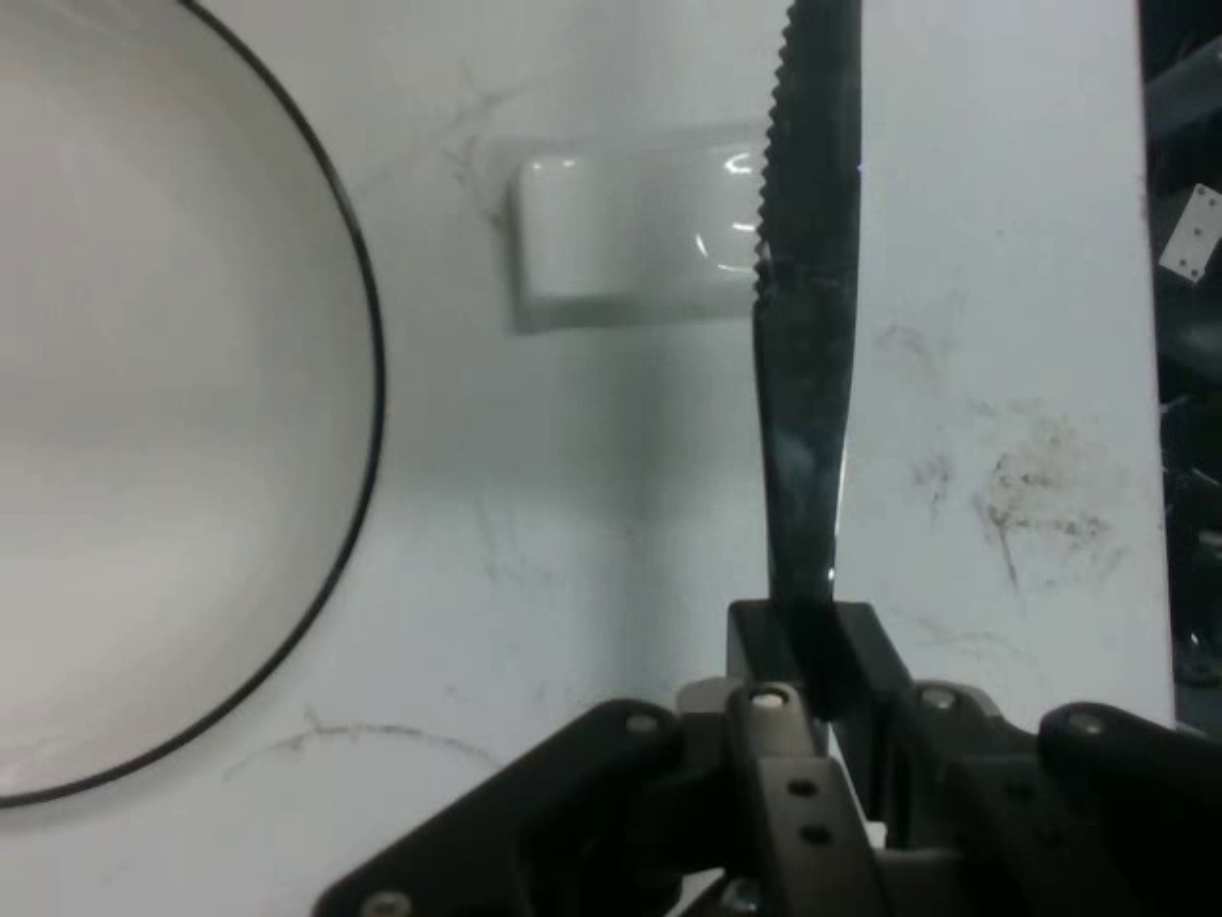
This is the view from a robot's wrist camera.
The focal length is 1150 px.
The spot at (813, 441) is 8.5 cm above the table.
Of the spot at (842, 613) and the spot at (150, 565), the spot at (150, 565) is lower.
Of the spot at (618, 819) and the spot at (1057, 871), the spot at (618, 819) is lower.
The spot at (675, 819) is 13.1 cm above the table.
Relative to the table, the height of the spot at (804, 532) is 8.3 cm.
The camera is 26.0 cm above the table.
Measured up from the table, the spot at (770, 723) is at 13.0 cm.
